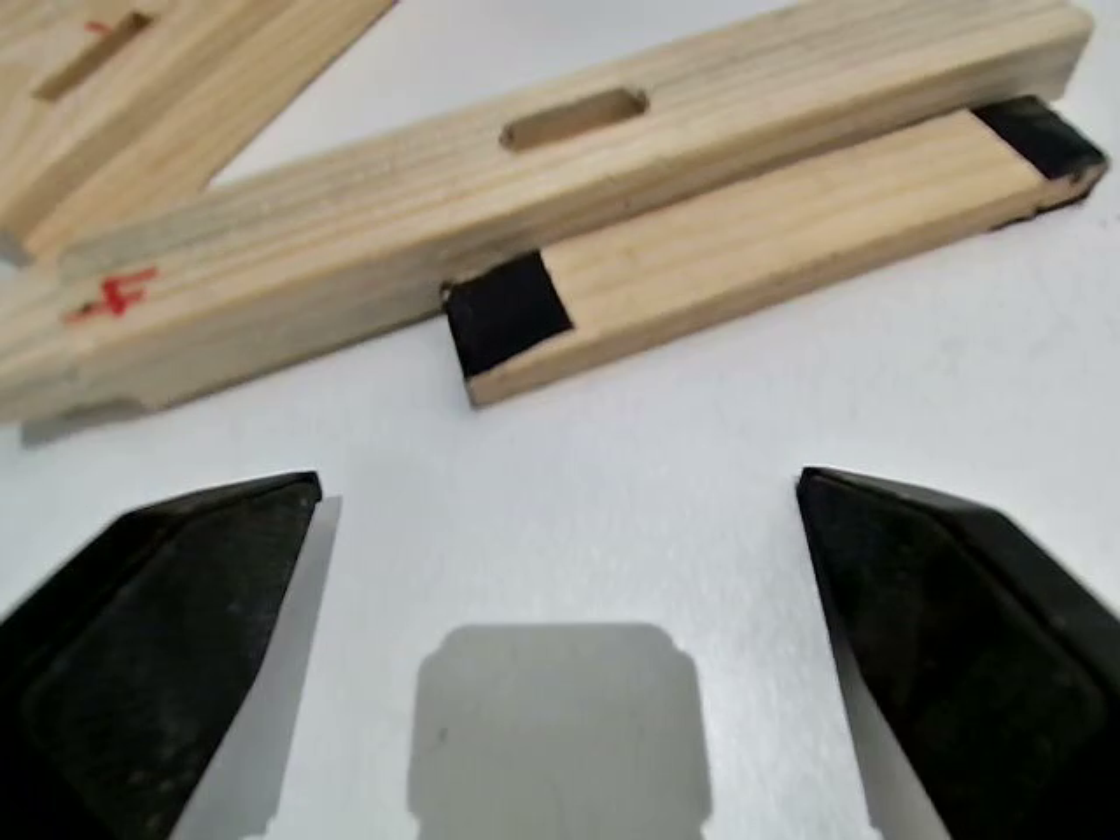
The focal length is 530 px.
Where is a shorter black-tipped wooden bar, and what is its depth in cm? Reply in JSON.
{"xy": [770, 245], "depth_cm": 11.1}
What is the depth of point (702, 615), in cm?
9.2
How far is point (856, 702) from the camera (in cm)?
8.3
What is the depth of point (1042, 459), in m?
0.099
